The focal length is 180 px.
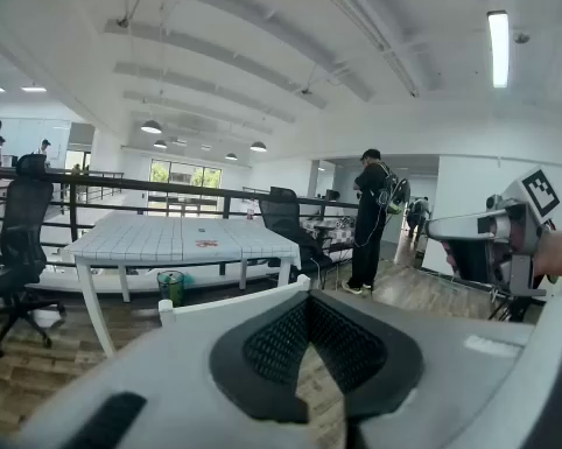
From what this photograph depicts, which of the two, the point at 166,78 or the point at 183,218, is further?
the point at 166,78

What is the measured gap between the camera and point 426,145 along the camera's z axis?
2386 mm

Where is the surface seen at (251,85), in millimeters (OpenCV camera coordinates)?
(-865, -3561, 3792)

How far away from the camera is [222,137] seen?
6066 millimetres

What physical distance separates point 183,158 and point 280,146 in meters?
3.507

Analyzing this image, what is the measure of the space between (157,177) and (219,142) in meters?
2.535

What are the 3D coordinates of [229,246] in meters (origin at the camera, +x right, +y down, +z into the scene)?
(-0.281, 0.121, 0.951)

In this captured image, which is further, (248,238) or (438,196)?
(438,196)

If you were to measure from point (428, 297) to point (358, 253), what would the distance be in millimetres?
1194

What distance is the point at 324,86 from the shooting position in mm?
3379

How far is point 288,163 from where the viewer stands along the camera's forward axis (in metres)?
5.729

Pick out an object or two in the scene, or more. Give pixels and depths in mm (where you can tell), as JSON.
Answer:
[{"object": "person", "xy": [369, 216], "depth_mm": 1739}, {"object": "white chair", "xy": [230, 302], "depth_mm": 367}, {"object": "black office chair", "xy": [16, 250]}]

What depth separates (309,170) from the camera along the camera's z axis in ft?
16.366

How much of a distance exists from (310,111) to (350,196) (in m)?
2.936

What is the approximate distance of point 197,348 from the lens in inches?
13.40

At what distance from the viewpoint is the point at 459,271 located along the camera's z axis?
0.172m

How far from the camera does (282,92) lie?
3.943 metres

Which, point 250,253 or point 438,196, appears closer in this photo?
point 250,253
